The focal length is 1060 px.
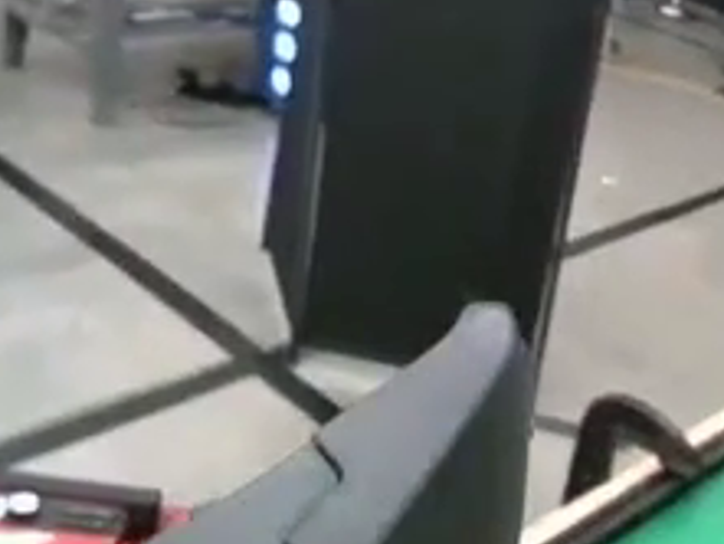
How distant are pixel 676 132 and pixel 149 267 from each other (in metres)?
2.35

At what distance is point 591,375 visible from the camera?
2.55 m

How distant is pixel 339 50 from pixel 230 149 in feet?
5.14

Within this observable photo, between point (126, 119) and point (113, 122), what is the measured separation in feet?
0.17

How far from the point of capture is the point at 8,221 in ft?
9.95

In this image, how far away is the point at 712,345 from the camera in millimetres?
2709

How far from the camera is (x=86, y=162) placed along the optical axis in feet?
11.28

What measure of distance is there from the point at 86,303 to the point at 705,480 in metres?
2.11

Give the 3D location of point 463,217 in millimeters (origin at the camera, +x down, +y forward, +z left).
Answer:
(-110, 2176, -210)

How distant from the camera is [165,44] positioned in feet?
13.06

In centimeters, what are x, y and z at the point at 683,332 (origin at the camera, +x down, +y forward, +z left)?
(16.9, 277.0, -85.8)

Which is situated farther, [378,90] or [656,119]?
[656,119]

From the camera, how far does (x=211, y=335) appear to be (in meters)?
2.60

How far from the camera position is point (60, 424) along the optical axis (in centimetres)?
226.5

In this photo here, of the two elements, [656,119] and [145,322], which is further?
[656,119]

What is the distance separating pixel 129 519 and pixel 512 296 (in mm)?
1060

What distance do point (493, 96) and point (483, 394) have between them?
2.00 metres

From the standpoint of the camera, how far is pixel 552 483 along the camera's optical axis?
2.17 meters

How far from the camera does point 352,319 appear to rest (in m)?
2.39

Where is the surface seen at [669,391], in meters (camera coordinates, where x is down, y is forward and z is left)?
(0.293, 2.500, -0.738)
